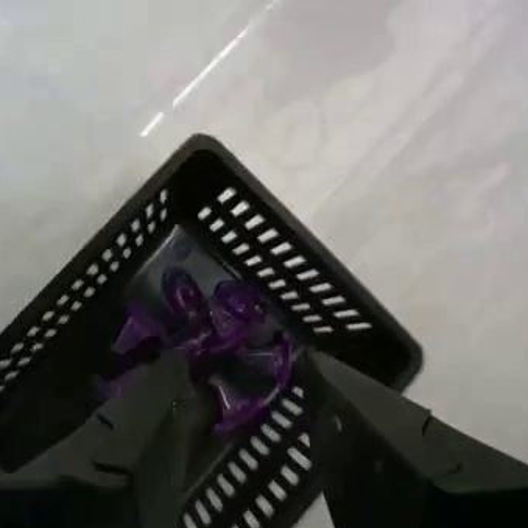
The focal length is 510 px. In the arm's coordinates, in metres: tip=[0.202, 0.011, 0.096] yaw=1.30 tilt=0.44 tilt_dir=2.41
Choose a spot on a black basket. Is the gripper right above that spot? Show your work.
Black basket: at (19, 399)
Going straight down, the gripper lands at: (175, 341)
Offset right in the picture ≈ -0.063 m
Offset up in the picture ≈ -0.022 m
Picture right, in the arm's axes = (cos(yaw), sin(yaw)) = (cos(1.30), sin(1.30)) = (0.267, 0.964)
Picture up, in the arm's axes = (-sin(yaw), cos(yaw)) = (-0.964, 0.267)
Move = offset right × picture right + offset up × picture up = -0.063 × (0.267, 0.964) + (-0.022) × (-0.964, 0.267) = (0.004, -0.067) m
New position = tip + move = (0.202, 0.011) + (0.004, -0.067) = (0.206, -0.056) m
Distance to move = √(0.004² + (-0.067)²) = 0.067 m
Lined up (within 0.02 m)? 0.067 ≥ 0.02, so no
